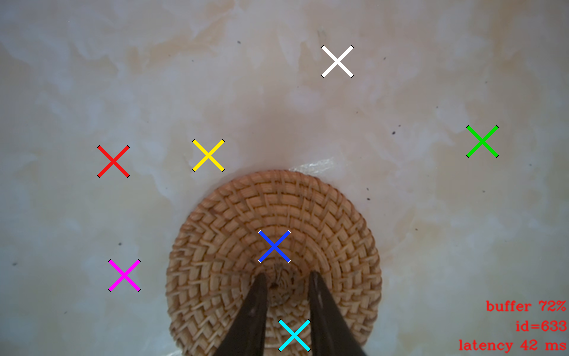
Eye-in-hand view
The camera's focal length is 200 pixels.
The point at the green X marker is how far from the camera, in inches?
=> 4.3 inches.
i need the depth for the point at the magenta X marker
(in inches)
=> I'd estimate 3.8 inches.
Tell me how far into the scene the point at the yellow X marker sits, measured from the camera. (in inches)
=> Depth: 3.9 inches.
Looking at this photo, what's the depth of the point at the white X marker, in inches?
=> Around 4.0 inches.
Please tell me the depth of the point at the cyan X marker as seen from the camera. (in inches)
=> It's about 4.0 inches away.
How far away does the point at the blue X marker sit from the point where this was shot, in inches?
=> About 3.8 inches.
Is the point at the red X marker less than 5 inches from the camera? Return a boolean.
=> True
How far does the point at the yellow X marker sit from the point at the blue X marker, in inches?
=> The distance is about 2.1 inches.
